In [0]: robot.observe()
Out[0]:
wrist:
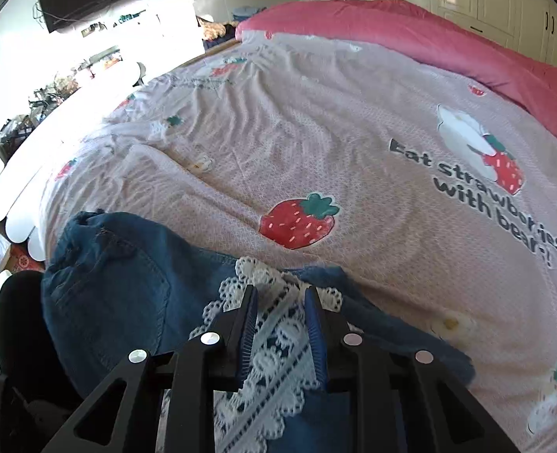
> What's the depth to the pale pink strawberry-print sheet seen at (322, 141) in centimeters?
The depth is 25.9cm.
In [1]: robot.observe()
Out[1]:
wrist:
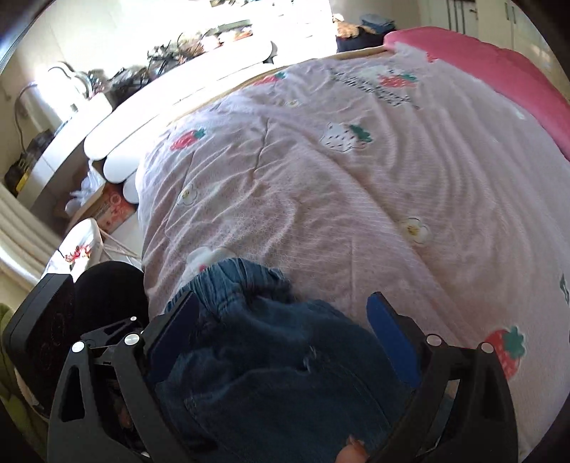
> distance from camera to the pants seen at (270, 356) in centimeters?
That's 10.8cm.
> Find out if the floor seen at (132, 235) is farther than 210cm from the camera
no
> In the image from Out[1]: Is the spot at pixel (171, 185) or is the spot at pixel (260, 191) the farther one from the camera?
The spot at pixel (171, 185) is more distant.
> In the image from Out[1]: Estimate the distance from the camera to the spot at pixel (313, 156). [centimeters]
Looks like 24.6cm.
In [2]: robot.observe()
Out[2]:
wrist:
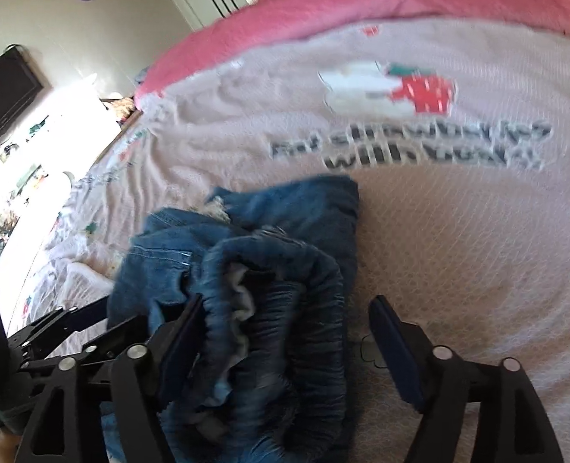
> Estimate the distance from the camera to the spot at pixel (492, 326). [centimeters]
Roughly 8.9cm.
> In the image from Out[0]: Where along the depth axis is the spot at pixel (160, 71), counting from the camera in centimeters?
The spot at pixel (160, 71) sits about 114.7cm away.
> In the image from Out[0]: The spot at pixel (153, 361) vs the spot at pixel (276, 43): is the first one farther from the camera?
no
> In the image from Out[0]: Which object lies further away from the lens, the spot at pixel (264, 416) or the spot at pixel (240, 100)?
I think the spot at pixel (240, 100).
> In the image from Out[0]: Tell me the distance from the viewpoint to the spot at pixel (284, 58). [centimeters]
Close to 44.7cm.
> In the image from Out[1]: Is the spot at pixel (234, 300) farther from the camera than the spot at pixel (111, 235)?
no
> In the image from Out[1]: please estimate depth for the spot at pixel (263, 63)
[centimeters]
It's 99.6cm away.
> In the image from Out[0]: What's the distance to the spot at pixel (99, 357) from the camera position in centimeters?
Its depth is about 13.7cm.
